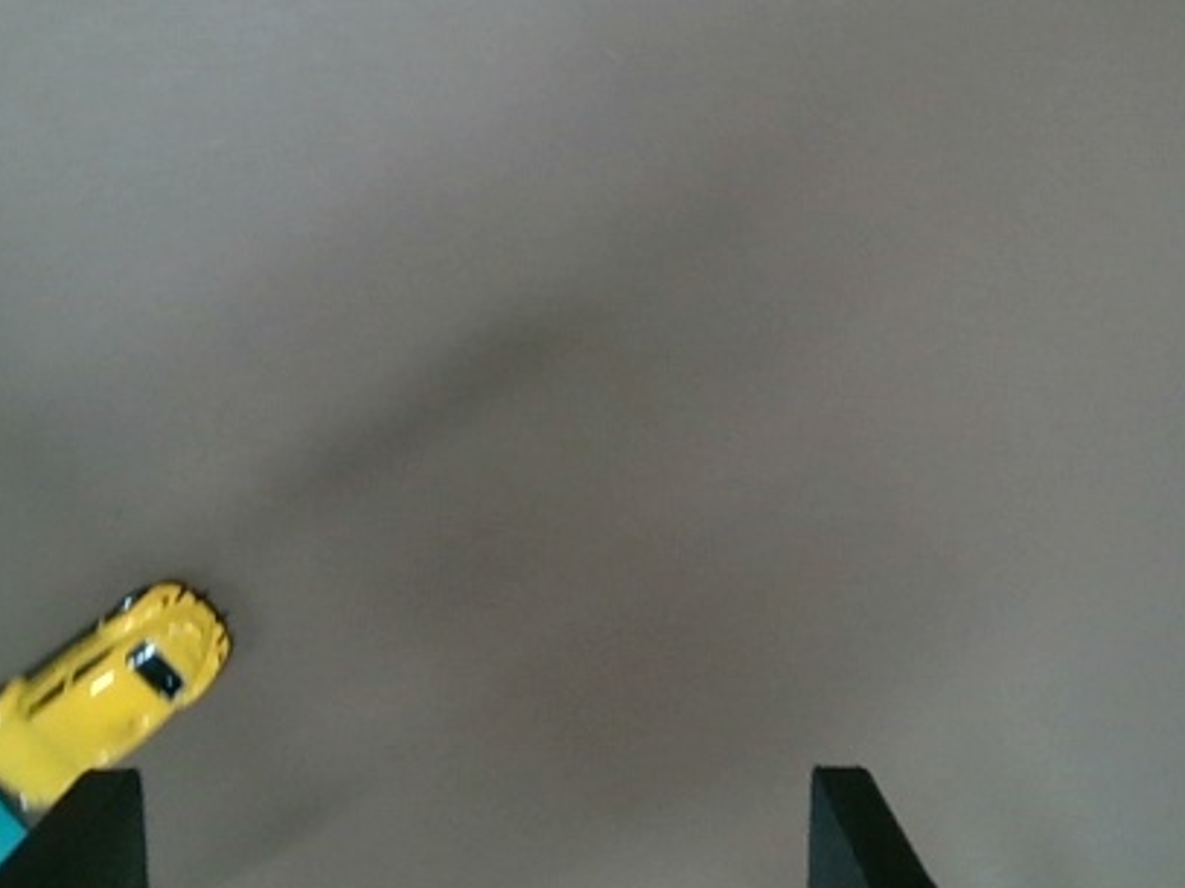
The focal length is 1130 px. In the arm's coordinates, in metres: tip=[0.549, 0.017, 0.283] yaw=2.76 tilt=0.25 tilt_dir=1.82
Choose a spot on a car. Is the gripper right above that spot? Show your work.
Car: pixel (71, 714)
Spot straight below the gripper: (414, 323)
Error right in the picture ≈ -0.137 m
Error up in the picture ≈ -0.139 m
Picture right, in the arm's axes = (cos(yaw), sin(yaw)) = (cos(2.76), sin(2.76)) = (-0.928, 0.372)
Picture up, in the arm's axes = (-sin(yaw), cos(yaw)) = (-0.372, -0.928)
Move = error right * picture right + error up * picture up = -0.137 * (-0.928, 0.372) + (-0.139) * (-0.372, -0.928) = (0.179, 0.078) m
New position = tip + move = (0.549, 0.017) + (0.179, 0.078) = (0.728, 0.095) m
Length of the move = sqrt(0.179^2 + 0.078^2) = 0.195 m
Lined up (within 0.02 m)? 0.195 >= 0.02, so no
